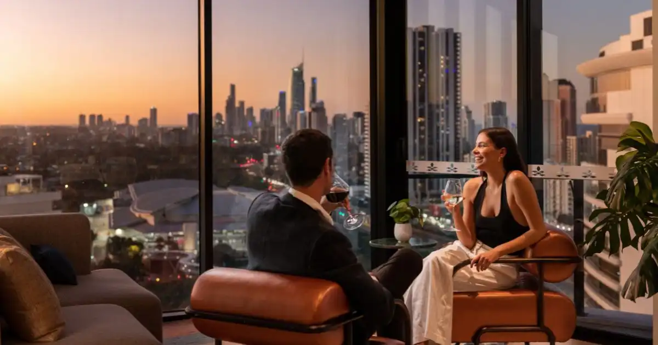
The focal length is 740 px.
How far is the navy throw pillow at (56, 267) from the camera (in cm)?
399.0
